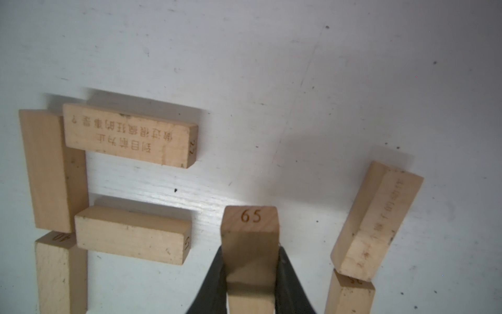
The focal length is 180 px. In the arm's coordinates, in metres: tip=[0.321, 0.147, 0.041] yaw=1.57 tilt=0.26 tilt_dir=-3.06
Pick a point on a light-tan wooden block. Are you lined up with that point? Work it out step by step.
Light-tan wooden block: pixel (249, 225)
Spot straight below the gripper: (251, 257)
Offset right in the picture ≈ 0.000 m
Offset up in the picture ≈ 0.028 m
Picture right, in the arm's axes = (cos(yaw), sin(yaw)) = (cos(1.57), sin(1.57)) = (0.001, 1.000)
Picture up, in the arm's axes = (-sin(yaw), cos(yaw)) = (-1.000, 0.001)
Move = offset right * picture right + offset up * picture up = 0.000 * (0.001, 1.000) + 0.028 * (-1.000, 0.001) = (-0.028, 0.000) m
Target = tip + move = (0.321, 0.147) + (-0.028, 0.000) = (0.293, 0.147) m
Distance to move = sqrt((-0.028)^2 + 0.000^2) = 0.028 m
Lined up (within 0.02 m)? 0.028 >= 0.02, so no
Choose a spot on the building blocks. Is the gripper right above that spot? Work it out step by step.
Building blocks: pixel (130, 136)
Spot straight below the gripper: (251, 257)
Offset right in the picture ≈ -0.070 m
Offset up in the picture ≈ 0.059 m
Picture right, in the arm's axes = (cos(yaw), sin(yaw)) = (cos(1.57), sin(1.57)) = (0.001, 1.000)
Picture up, in the arm's axes = (-sin(yaw), cos(yaw)) = (-1.000, 0.001)
Move = offset right * picture right + offset up * picture up = -0.070 * (0.001, 1.000) + 0.059 * (-1.000, 0.001) = (-0.059, -0.070) m
Target = tip + move = (0.321, 0.147) + (-0.059, -0.070) = (0.262, 0.077) m
Distance to move = sqrt((-0.059)^2 + (-0.070)^2) = 0.092 m
Lined up (within 0.02 m)? 0.092 >= 0.02, so no
